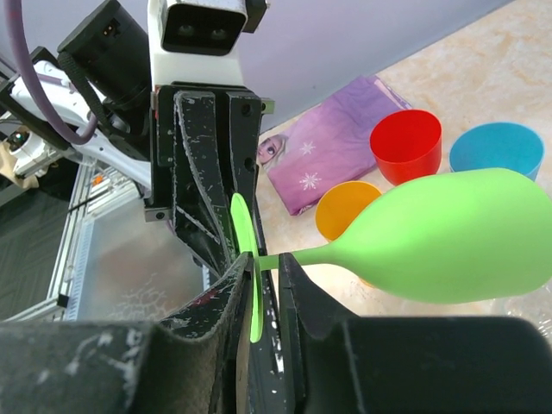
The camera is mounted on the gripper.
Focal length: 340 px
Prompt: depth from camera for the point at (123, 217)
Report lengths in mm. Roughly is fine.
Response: 865 millimetres

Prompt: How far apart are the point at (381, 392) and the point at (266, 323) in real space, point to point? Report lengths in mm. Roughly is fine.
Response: 535 millimetres

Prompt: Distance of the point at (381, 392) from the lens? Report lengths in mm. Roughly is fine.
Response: 32 millimetres

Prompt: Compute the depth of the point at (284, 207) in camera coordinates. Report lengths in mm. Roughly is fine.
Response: 650 millimetres

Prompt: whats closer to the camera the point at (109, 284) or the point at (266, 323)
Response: the point at (266, 323)

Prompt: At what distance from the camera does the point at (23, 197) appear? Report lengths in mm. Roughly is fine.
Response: 3078 millimetres

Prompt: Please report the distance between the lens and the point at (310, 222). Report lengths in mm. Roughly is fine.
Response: 604 millimetres

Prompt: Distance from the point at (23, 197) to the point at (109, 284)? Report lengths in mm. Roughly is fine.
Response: 3049 millimetres

